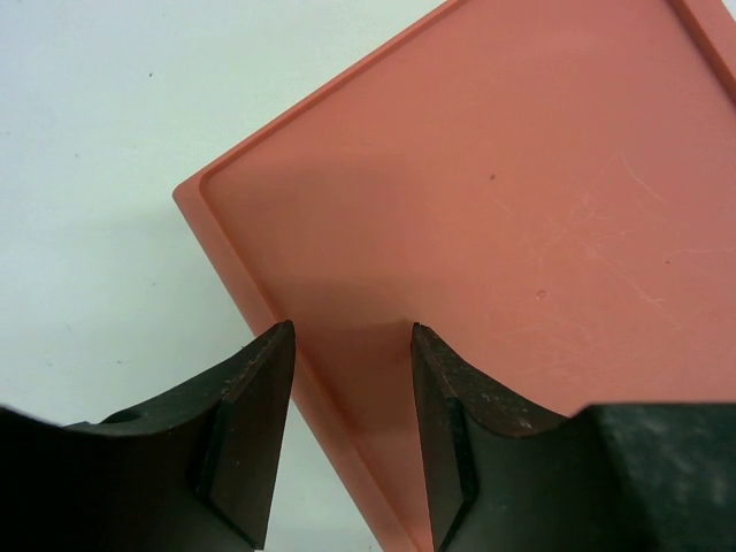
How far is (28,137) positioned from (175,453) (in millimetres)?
371

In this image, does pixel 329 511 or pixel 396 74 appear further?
pixel 329 511

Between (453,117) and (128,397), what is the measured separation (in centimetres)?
30.4

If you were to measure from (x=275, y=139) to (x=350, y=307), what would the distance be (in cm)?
6.5

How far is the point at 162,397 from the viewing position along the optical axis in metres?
0.087

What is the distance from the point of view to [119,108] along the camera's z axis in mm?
318

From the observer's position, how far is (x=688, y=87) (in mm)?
143

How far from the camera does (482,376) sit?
0.098 m

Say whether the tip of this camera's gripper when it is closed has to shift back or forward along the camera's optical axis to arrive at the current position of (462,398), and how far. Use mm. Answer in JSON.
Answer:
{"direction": "back", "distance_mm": 66}

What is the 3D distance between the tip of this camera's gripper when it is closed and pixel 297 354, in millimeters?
24

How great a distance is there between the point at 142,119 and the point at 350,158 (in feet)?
0.768

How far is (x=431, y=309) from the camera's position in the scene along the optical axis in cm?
15.5

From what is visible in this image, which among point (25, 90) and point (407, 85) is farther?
point (25, 90)

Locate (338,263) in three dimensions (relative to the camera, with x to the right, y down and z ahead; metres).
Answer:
(-0.012, -0.004, 0.158)

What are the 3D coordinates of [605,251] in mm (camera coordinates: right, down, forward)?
(77, -8, 148)

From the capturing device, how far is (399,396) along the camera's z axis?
0.156 metres

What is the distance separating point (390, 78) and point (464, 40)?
1.08 inches

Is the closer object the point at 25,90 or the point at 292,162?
the point at 292,162

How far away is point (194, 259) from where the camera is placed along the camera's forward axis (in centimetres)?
31.5

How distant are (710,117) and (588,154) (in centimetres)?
3.8

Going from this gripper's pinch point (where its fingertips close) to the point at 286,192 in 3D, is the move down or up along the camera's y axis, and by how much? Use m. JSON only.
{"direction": "up", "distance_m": 0.048}

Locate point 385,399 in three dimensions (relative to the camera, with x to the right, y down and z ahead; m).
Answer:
(0.005, 0.043, 0.156)

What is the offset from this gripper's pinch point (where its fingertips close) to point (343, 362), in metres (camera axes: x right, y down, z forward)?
(-0.003, 0.012, 0.009)

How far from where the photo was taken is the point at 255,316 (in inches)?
6.30

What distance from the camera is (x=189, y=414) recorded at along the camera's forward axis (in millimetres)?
74
